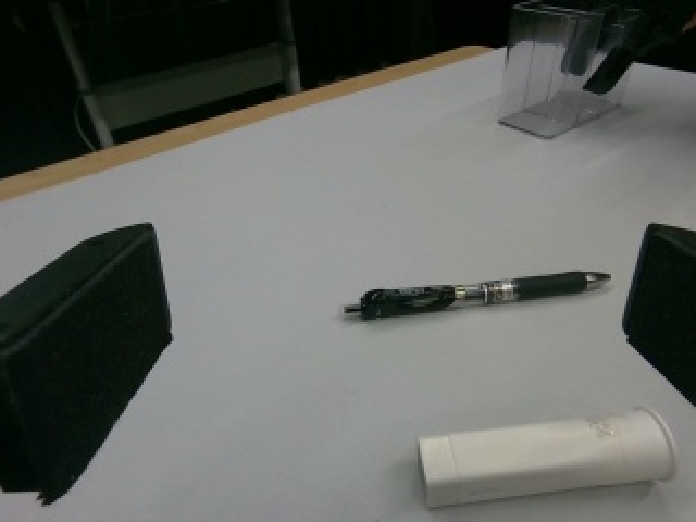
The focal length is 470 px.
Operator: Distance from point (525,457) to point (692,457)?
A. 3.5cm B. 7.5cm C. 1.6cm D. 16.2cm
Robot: B. 7.5cm
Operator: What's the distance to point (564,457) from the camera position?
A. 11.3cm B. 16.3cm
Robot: B. 16.3cm
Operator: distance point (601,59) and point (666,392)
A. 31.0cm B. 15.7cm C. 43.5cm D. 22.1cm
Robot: A. 31.0cm
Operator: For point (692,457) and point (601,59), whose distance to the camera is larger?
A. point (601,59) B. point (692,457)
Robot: A. point (601,59)
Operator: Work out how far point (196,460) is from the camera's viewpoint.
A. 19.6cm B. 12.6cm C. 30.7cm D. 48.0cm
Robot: A. 19.6cm
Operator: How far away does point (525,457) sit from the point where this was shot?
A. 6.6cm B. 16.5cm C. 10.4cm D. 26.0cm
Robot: B. 16.5cm
